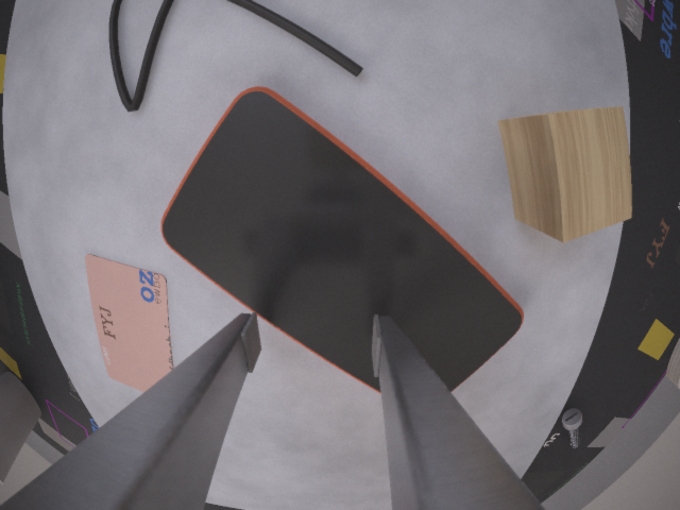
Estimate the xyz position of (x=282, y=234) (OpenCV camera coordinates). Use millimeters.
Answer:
(-21, -7, 109)

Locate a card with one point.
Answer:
(131,321)

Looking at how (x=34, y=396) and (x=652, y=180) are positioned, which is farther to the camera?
(x=34, y=396)

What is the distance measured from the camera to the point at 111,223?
117mm

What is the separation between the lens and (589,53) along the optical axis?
8.6 centimetres

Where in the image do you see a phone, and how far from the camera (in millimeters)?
(329, 245), 110 millimeters

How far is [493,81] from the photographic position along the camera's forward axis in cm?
9.6

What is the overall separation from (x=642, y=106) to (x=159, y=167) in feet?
0.772

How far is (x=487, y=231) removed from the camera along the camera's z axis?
115 mm

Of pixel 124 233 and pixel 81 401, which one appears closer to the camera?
pixel 124 233

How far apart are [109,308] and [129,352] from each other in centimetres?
2.8

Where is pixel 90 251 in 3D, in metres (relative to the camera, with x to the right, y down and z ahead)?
(-0.126, -0.002, 0.121)

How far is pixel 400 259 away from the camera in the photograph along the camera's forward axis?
11.1cm

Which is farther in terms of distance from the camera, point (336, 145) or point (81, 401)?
point (81, 401)

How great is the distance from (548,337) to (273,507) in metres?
0.243

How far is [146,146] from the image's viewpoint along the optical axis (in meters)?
0.105

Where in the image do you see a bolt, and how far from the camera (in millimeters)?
(571,423), 145 millimeters

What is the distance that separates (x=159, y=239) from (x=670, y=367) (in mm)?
387

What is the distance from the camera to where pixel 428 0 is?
0.281 feet

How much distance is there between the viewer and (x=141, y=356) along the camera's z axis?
140mm

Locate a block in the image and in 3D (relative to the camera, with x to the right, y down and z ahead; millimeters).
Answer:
(568,170), at (70, -26, 74)
